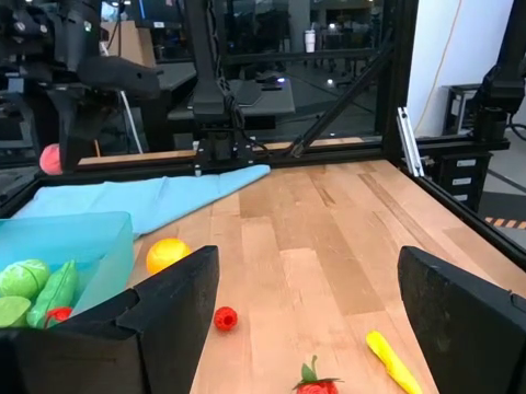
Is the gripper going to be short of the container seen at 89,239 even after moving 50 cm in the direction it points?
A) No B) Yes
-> A
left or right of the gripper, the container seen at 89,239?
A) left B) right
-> A
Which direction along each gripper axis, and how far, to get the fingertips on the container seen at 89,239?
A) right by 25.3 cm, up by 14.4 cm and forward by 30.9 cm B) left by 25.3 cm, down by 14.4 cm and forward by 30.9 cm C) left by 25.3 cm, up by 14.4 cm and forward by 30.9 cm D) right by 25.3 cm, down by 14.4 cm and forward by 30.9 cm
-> B
